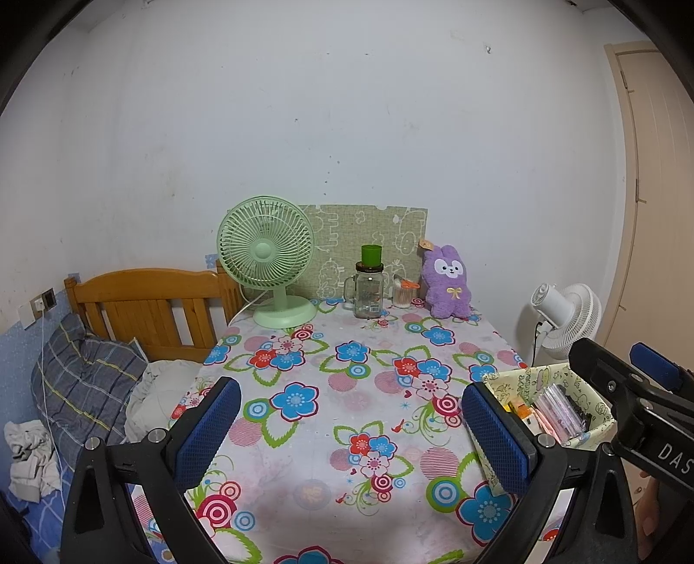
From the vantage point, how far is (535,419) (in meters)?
0.274

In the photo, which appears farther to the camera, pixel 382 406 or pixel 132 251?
pixel 132 251

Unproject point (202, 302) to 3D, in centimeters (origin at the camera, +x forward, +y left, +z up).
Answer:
(76.9, 47.5, 0.3)

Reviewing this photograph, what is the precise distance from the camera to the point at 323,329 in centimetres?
65.1

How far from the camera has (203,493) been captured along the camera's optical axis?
0.790 feet

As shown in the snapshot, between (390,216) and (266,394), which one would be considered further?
(390,216)

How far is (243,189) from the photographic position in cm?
67.4

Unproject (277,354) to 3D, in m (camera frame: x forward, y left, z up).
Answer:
(0.548, 0.154, -0.109)

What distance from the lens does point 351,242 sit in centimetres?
76.1

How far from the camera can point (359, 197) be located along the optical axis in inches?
27.93

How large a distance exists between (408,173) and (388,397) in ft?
1.953

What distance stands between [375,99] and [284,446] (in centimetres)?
83.5

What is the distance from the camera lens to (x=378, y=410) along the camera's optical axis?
1.333 feet

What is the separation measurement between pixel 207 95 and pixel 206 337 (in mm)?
801

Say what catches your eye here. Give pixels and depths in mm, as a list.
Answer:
- floral bench [330,417]: 394 mm
- purple plush bunny [447,282]: 694 mm

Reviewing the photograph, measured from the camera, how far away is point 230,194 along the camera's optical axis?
2.214ft

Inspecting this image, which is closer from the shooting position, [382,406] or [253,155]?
[382,406]

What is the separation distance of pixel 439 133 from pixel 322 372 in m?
0.715
